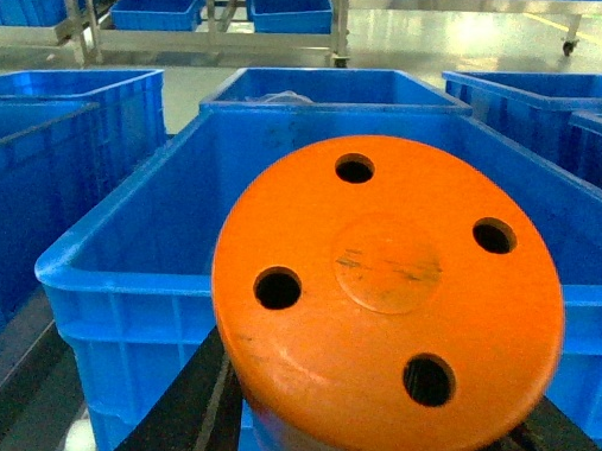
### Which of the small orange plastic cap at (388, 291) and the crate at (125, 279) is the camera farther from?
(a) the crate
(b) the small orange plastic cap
(a) the crate

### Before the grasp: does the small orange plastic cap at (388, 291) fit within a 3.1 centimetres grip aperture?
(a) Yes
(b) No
(b) No

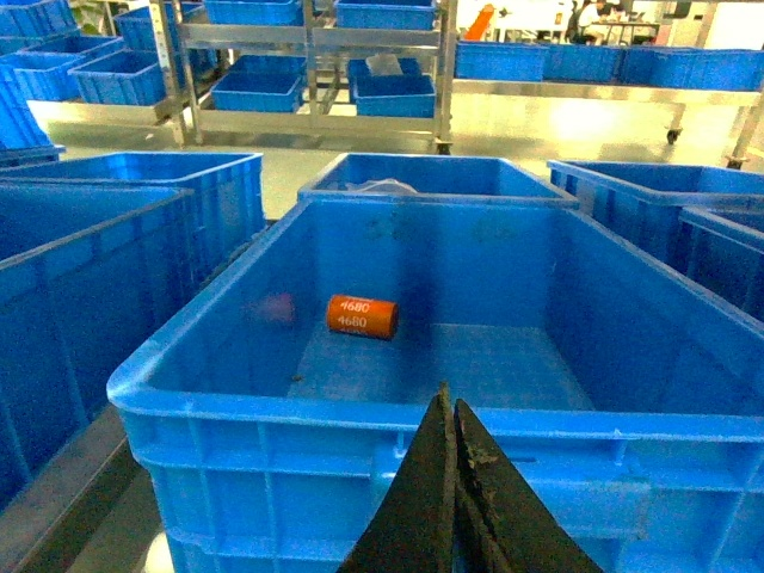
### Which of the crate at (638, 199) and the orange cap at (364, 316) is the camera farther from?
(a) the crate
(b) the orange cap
(a) the crate

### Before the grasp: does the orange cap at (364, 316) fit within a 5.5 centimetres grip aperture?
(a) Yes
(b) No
(a) Yes

